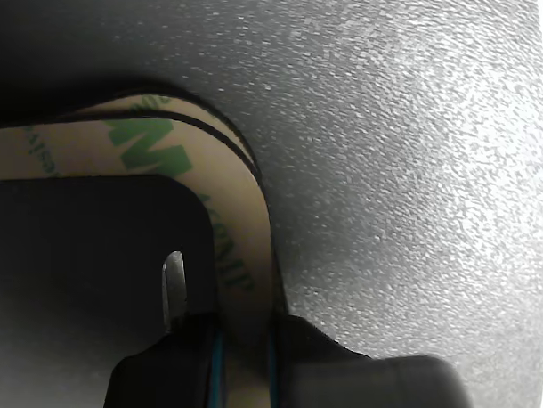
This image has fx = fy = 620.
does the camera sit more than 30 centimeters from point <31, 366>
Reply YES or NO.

NO

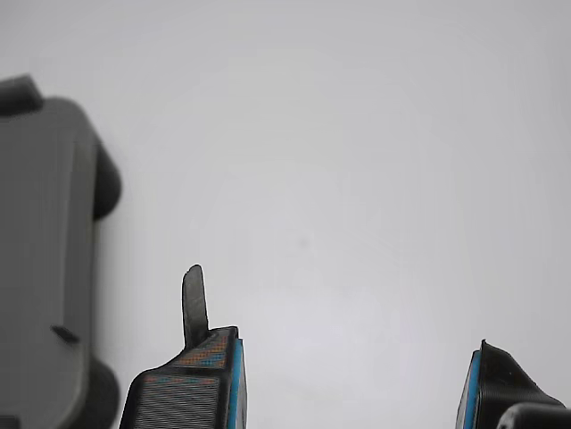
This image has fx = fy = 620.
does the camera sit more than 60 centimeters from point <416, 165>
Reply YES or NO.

NO

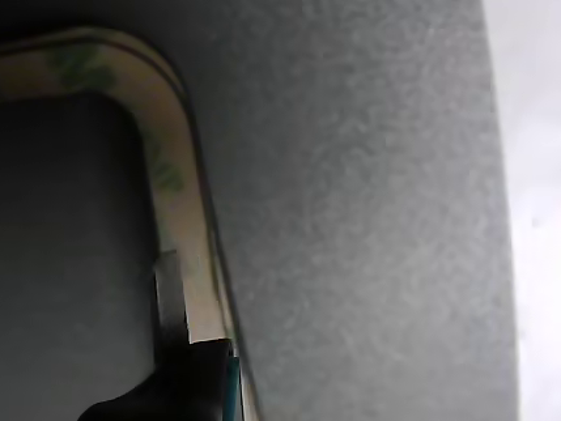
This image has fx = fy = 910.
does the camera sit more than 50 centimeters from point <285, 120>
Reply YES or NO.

NO

